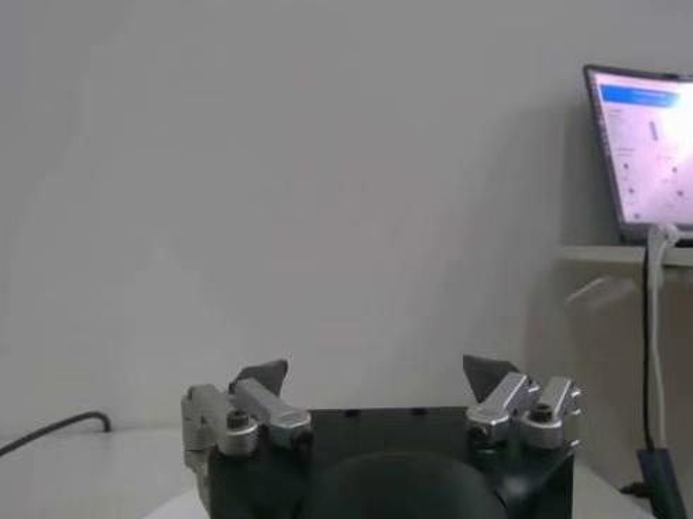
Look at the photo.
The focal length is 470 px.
What distance separates the spot at pixel 96,103 from the camera?
Options: 1496 mm | 319 mm | 534 mm | 894 mm

534 mm

Could you estimate how far the spot at pixel 160,66 is from the camera?
Options: 550 mm | 266 mm

550 mm

What distance is the spot at pixel 617,330 from the camera at?
Options: 355 mm | 203 mm | 620 mm

620 mm

Could you estimate how far the spot at pixel 33,124 is from the camera?
Options: 520 mm | 1061 mm | 125 mm | 255 mm

520 mm

At what distance from the camera does the spot at pixel 522,299 appear?
Options: 1031 mm | 1595 mm | 666 mm

666 mm

Relative to the camera, is the spot at pixel 448,234 farther off than the spot at pixel 43,398?
Options: No | Yes

Yes

From the spot at pixel 96,103, how far is the spot at pixel 617,330?
Options: 1208 mm | 714 mm

714 mm

